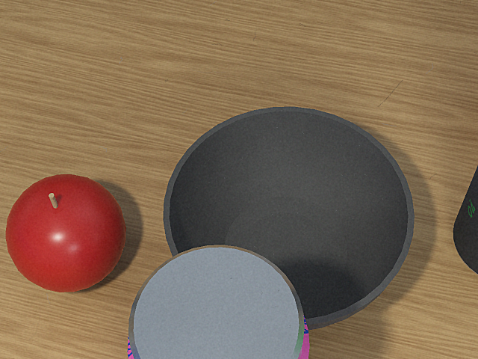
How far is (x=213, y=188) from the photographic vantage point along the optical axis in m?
0.453

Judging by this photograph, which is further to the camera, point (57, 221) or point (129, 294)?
point (129, 294)

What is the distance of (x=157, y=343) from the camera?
0.963 feet

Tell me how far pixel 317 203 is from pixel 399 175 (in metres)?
0.058

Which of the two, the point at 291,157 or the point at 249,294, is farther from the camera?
the point at 291,157

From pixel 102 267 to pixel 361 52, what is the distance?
215mm

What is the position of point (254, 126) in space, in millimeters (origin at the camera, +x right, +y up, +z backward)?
(8, 28, -448)

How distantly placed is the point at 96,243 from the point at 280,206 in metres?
0.107

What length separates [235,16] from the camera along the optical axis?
54.3 cm

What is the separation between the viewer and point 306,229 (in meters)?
0.458

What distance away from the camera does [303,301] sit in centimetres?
43.5

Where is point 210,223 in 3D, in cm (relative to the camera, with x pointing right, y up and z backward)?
(-1.5, -2.3, -45.0)

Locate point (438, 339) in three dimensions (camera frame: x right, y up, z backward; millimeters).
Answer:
(100, -80, -429)

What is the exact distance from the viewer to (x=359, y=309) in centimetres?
38.9

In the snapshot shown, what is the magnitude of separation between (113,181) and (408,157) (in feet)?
0.547

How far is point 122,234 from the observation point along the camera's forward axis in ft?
1.399

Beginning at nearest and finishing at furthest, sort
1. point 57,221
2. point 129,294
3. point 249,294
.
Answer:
1. point 249,294
2. point 57,221
3. point 129,294

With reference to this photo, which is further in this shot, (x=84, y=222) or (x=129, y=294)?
(x=129, y=294)

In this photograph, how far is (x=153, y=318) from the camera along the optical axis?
29.8 centimetres

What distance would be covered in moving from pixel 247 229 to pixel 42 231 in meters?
0.111

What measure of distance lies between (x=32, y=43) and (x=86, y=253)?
0.183 meters

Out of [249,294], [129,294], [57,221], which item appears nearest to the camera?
[249,294]

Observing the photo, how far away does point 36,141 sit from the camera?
1.627 ft
